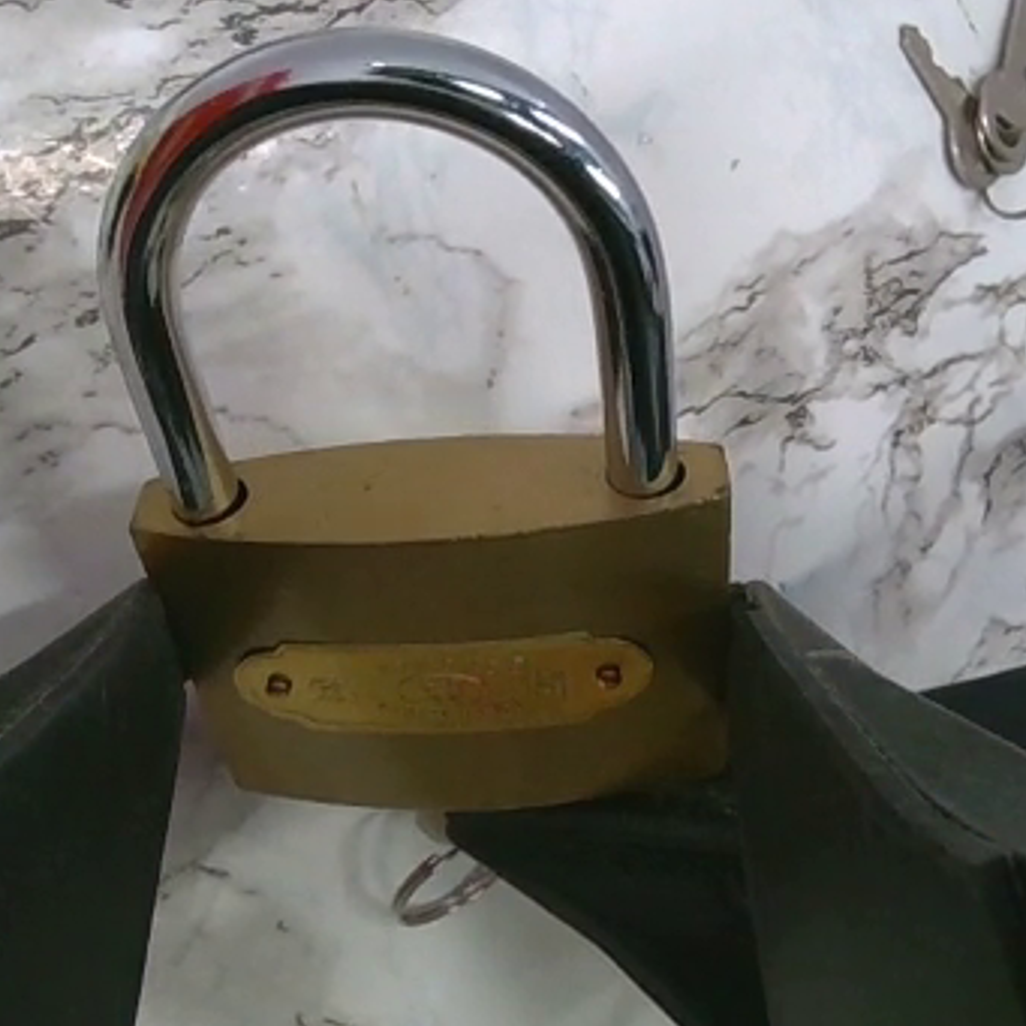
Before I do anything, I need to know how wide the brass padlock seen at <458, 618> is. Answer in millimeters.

58 mm

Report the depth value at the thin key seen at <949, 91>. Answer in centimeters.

24.3 cm

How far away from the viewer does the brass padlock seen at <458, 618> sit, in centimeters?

13.5 cm

